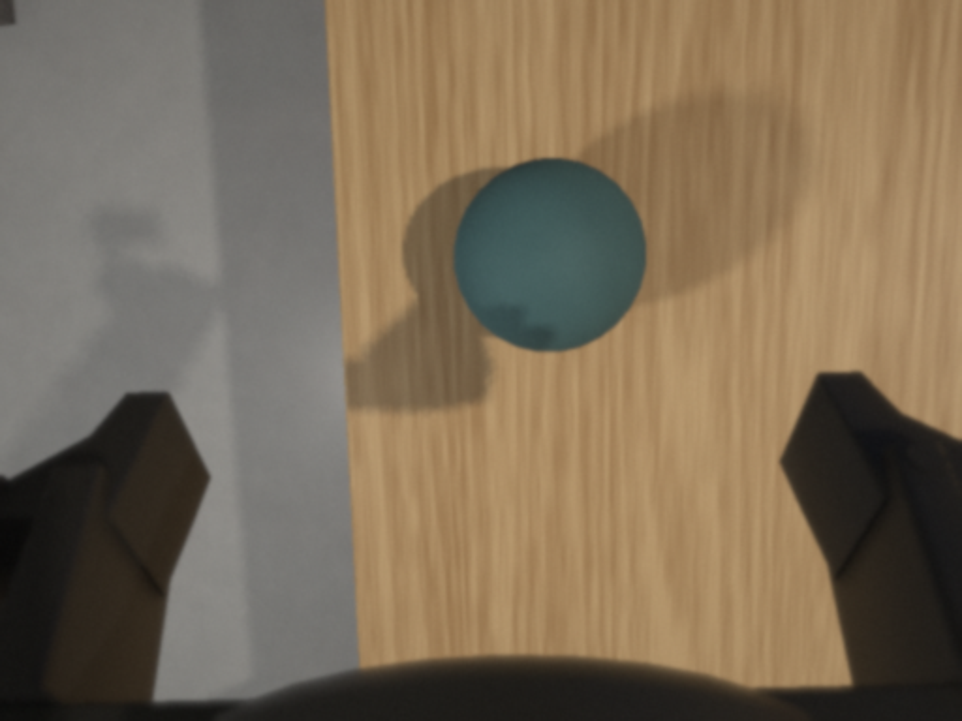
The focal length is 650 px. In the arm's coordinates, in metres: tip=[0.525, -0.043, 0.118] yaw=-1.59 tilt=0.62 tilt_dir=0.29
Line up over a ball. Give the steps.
Ball: pixel (549, 254)
Spot straight below the gripper: (560, 343)
Error right in the picture ≈ -0.002 m
Error up in the picture ≈ 0.029 m
Picture right, in the arm's axes = (cos(yaw), sin(yaw)) = (cos(-1.59), sin(-1.59)) = (-0.019, -1.000)
Picture up, in the arm's axes = (-sin(yaw), cos(yaw)) = (1.000, -0.019)
Move = error right × picture right + error up × picture up = -0.002 × (-0.019, -1.000) + 0.029 × (1.000, -0.019) = (0.029, 0.001) m
Goal = tip + move = (0.525, -0.043) + (0.029, 0.001) = (0.554, -0.042) m
Distance to move = √(0.029² + 0.001²) = 0.029 m
Lined up before moving (within 0.02 m)? 0.029 ≥ 0.02, so no
